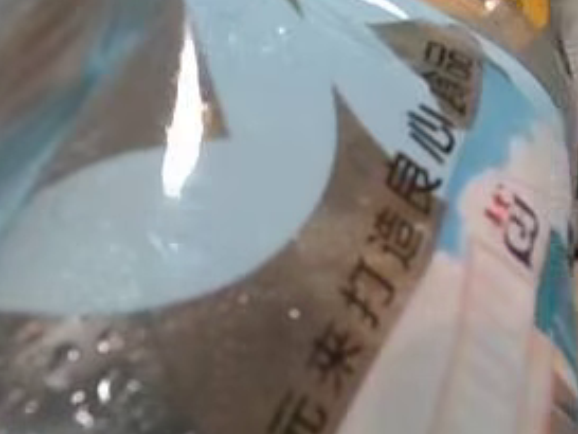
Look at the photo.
Question: Quick one: depth of the point at column 98, row 282, in cm? Don't use digits.
Answer: Six centimetres

Question: Not the pixel distance, the real one: how far is the point at column 98, row 282 from the point at column 409, row 416, in cm? Don't use digits.
Answer: Two centimetres

Question: distance the point at column 407, row 181 and the point at column 32, row 390
Use cm. Don't use digits.
Answer: Three centimetres

